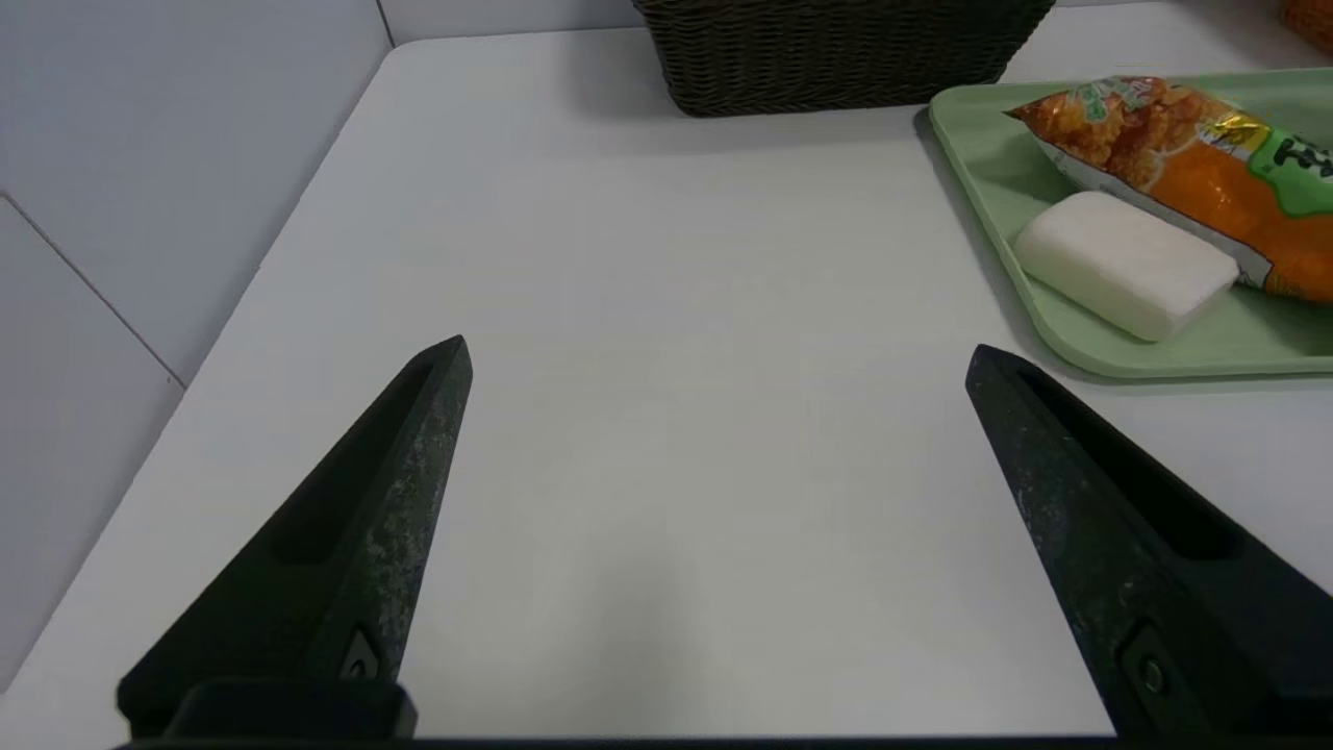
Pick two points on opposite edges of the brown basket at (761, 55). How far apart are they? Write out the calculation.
Actual size ≈ 23.4 cm
Opposite edges: (660, 58), (1009, 58)
Size in pixels = 1009 − 660 = 349 px
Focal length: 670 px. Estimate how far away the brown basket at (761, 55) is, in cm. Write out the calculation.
Distance from the camera = focal length × actual size ÷ size in pixels = 670 × 23.4 ÷ 349 = 44.9 cm
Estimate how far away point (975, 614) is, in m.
0.240
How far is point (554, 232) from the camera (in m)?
0.399
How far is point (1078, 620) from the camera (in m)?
0.091
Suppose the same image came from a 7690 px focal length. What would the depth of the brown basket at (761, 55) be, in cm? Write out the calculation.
Distance from the camera = focal length × actual size ÷ size in pixels = 7690 × 23.4 ÷ 349 = 515.6 cm
